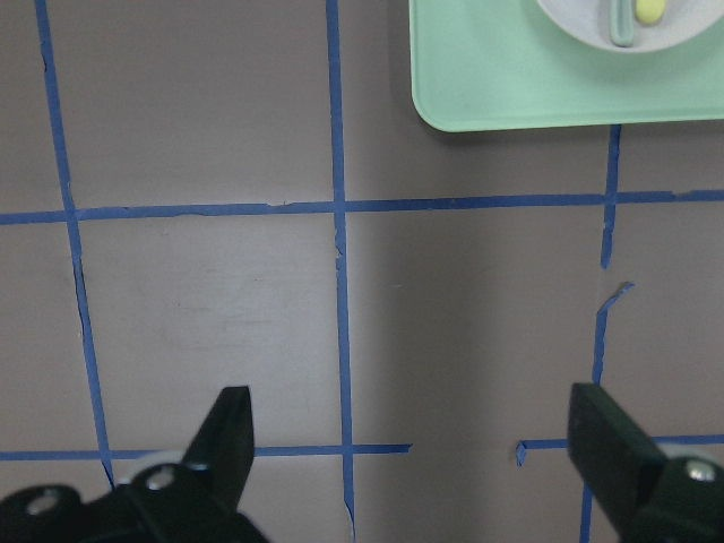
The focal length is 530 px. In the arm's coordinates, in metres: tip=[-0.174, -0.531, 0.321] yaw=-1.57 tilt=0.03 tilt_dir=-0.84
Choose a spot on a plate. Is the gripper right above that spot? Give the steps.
Plate: pixel (582, 17)
Going straight down, the gripper lands at: (385, 245)
Error right in the image: about 0.164 m
Error up in the image: about 0.187 m
Image right, in the arm's axes = (cos(yaw), sin(yaw)) = (cos(-1.57), sin(-1.57)) = (0.001, -1.000)
Image up, in the arm's axes = (-sin(yaw), cos(yaw)) = (1.000, 0.001)
Move = error right * image right + error up * image up = 0.164 * (0.001, -1.000) + 0.187 * (1.000, 0.001) = (0.187, -0.164) m
New position = tip + move = (-0.174, -0.531) + (0.187, -0.164) = (0.013, -0.695) m
Length of the move = sqrt(0.187^2 + (-0.164)^2) = 0.249 m
Lined up (within 0.02 m)? 0.249 >= 0.02, so no
